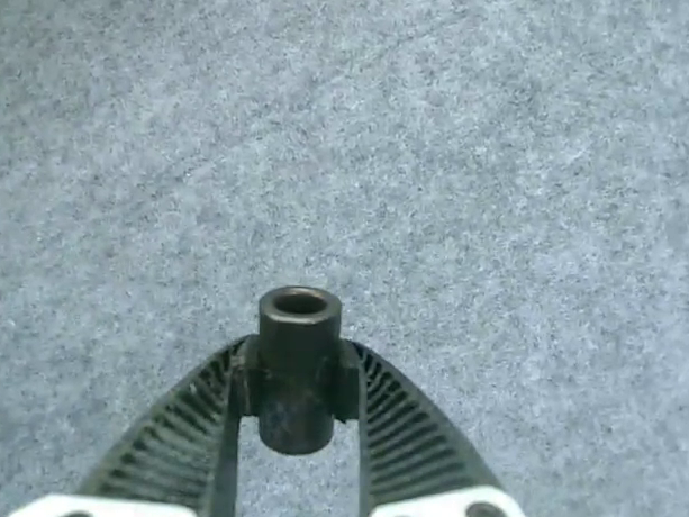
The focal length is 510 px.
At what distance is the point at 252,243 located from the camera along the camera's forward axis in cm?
20.4

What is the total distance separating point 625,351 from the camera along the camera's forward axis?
176mm

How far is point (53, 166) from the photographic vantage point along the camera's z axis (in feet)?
0.734

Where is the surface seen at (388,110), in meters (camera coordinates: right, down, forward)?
(0.019, -0.063, 0.215)

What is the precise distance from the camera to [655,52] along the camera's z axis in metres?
0.211

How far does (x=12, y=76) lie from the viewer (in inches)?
9.54

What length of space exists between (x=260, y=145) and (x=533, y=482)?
0.540 feet

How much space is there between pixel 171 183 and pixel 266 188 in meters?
0.041

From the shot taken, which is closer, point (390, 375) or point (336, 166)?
point (390, 375)

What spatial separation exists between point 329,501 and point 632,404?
0.108 m

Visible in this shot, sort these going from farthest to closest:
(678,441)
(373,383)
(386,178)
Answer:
1. (386,178)
2. (678,441)
3. (373,383)

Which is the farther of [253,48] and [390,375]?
[253,48]

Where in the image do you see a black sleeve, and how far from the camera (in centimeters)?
(296, 372), 11.3 centimeters

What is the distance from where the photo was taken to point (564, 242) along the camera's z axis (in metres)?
0.190

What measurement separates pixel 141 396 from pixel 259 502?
58 millimetres

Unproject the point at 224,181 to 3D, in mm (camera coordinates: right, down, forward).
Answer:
(-50, -32, 213)

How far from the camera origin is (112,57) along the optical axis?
0.240 m

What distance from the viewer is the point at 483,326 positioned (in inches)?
7.25
